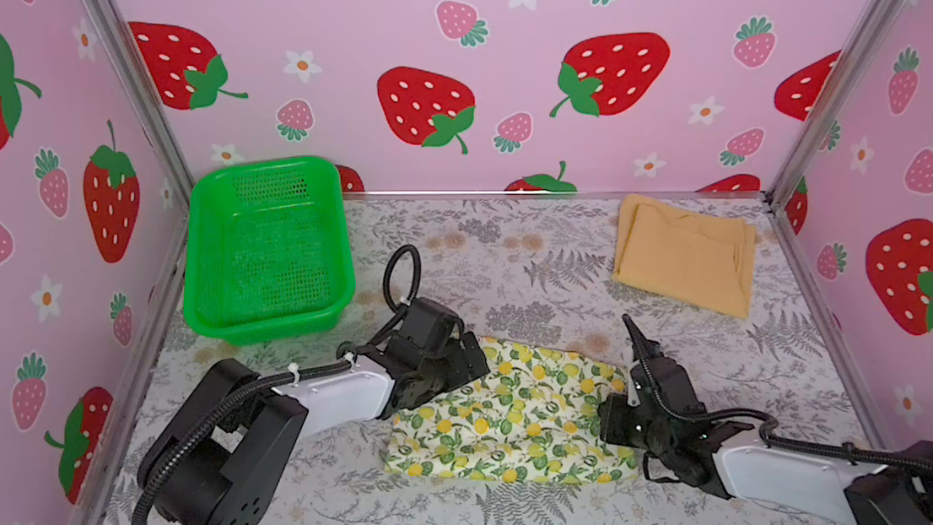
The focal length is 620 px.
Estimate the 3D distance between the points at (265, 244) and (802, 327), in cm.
96.6
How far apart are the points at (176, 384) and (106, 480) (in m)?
0.162
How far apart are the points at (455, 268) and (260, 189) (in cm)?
40.9
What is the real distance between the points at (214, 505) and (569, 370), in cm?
63.2
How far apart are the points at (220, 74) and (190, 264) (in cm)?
33.3
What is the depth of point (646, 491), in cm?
87.3
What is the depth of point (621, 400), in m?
0.838
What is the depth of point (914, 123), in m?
0.925
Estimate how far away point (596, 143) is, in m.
1.179
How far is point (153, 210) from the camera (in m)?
1.146
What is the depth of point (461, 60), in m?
1.045
